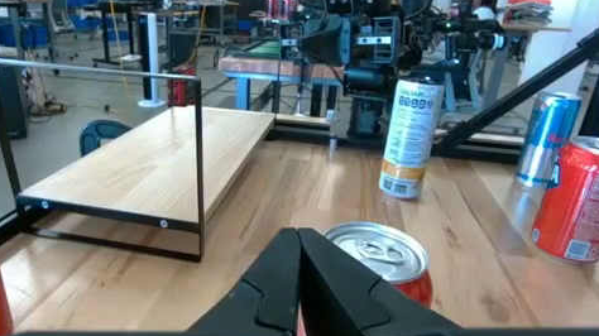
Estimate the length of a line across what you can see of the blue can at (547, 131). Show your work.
True size: about 13.6 cm
Endpoints: (530, 185), (561, 92)
Size in the image = sqrt((561 - 530)^2 + (185 - 92)^2) = 98 px
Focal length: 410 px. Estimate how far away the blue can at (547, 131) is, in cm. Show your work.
Distance = focal length * true size / size in the image = 410 * 13.6 / 98 = 56.9 cm
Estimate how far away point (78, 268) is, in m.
0.385
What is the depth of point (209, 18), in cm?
436.4
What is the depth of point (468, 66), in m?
1.796
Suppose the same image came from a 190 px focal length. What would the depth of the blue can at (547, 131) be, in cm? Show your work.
Distance = focal length * true size / size in the image = 190 * 13.6 / 98 = 26.4 cm
